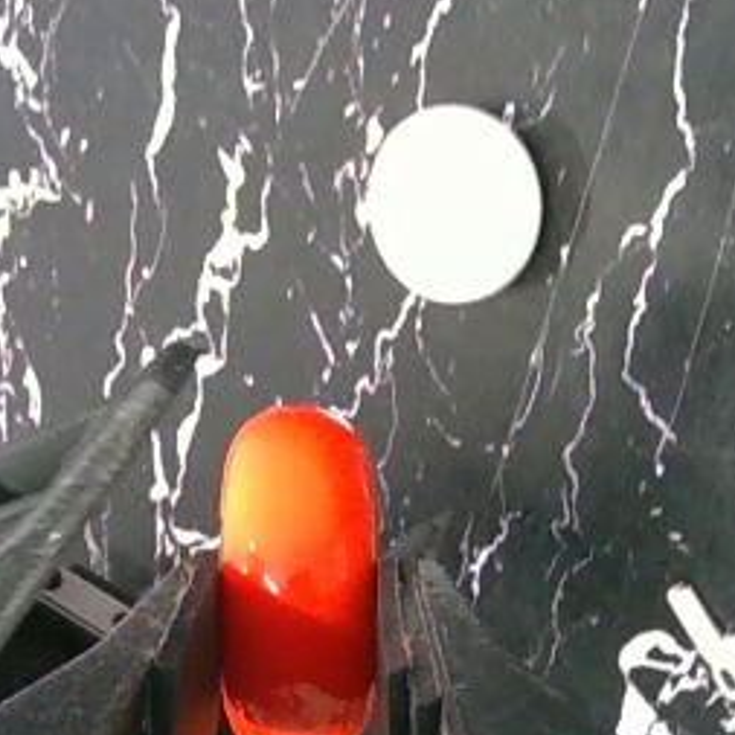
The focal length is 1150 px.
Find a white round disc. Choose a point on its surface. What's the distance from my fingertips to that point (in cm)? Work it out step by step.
Where the fingertips would meet: pixel (303, 581), depth ≈ 14.9 cm
White round disc: pixel (451, 201), depth ≈ 29.0 cm
Forward = object depth - fingertip depth = 29.0 - 14.9 = 14.1 cm
Right of the fingertips ≈ 3.0 cm
Down from the fingertips ≈ -8.0 cm
Total distance = √(forward² + right² + down²) = √(14.1² + 3.0² + (-8.0)²) = 16.5 cm
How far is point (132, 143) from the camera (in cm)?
39.6
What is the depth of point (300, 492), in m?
0.143
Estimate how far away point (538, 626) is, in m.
0.329
